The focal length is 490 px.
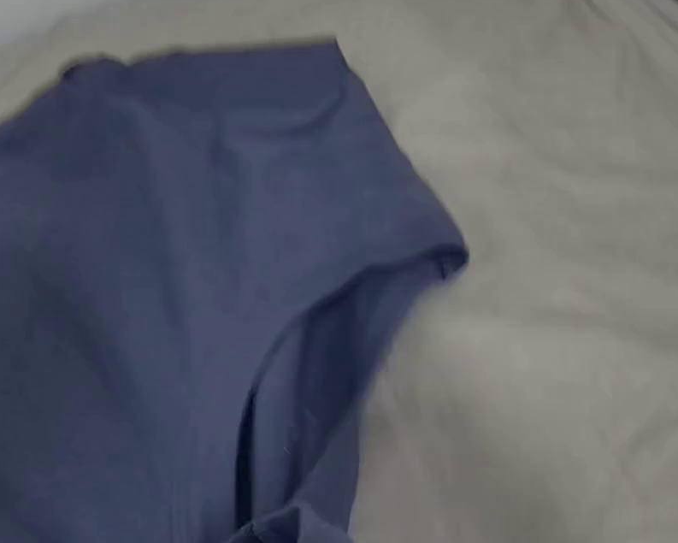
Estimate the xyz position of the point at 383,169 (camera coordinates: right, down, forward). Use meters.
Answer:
(0.022, -0.050, 0.237)

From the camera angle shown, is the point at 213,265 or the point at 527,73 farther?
the point at 527,73

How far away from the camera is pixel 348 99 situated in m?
0.289

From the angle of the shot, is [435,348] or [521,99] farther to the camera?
[521,99]

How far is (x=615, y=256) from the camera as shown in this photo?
0.200 meters

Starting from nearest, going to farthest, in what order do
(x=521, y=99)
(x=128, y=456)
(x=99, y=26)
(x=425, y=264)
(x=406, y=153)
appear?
(x=128, y=456)
(x=425, y=264)
(x=406, y=153)
(x=521, y=99)
(x=99, y=26)

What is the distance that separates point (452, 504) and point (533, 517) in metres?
0.027

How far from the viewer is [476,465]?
0.142 meters

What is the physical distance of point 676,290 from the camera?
18.4 cm

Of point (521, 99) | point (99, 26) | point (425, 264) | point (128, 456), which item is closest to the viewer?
point (128, 456)

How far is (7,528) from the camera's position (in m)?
0.136

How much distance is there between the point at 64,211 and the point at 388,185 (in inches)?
7.13

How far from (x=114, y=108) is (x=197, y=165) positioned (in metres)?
0.122

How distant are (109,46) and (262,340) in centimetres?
51.6

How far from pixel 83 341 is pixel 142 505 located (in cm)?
8.3

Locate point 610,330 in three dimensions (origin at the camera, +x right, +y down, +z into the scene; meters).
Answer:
(0.107, 0.019, 0.173)

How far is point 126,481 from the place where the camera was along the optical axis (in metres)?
0.149

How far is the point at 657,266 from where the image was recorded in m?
0.194

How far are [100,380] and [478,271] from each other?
0.534 ft

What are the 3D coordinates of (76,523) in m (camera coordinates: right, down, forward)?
(-0.094, 0.085, 0.138)

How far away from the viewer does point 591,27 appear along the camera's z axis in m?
0.387

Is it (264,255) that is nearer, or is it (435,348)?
(435,348)

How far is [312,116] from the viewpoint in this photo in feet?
0.899
